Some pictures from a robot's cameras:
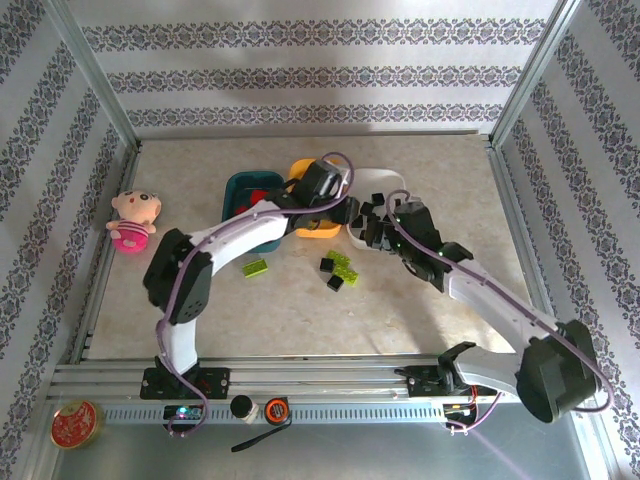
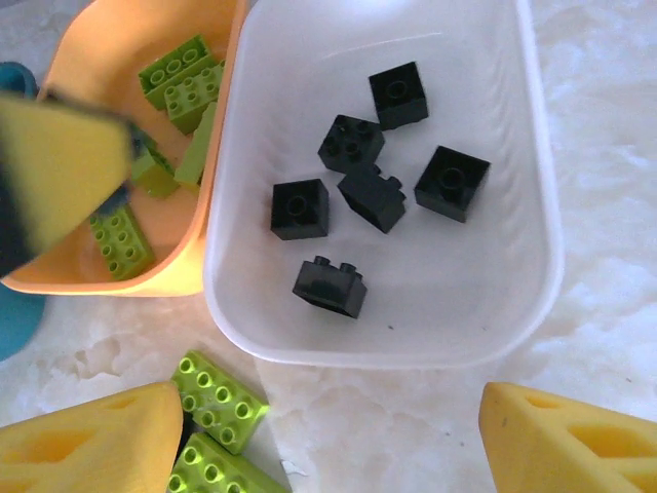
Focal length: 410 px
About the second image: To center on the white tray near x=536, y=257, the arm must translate right.
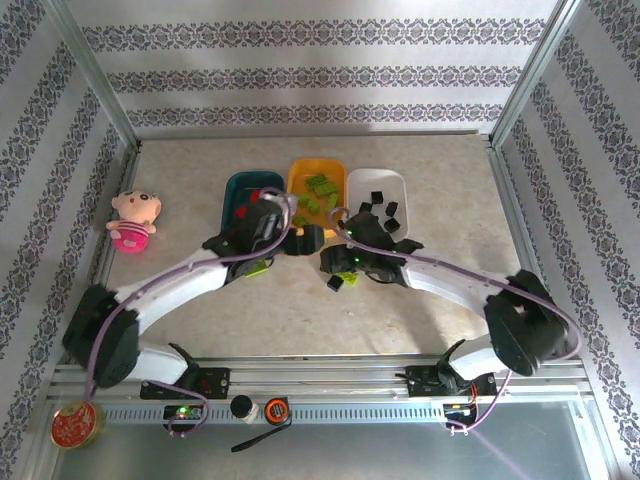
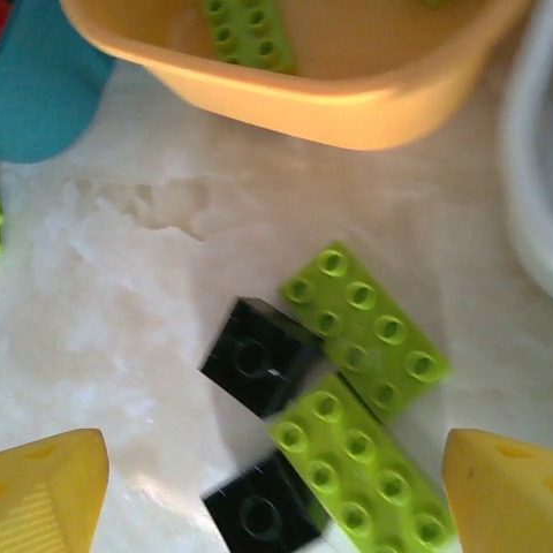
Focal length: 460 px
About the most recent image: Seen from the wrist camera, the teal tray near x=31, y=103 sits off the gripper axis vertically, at 2 in up.
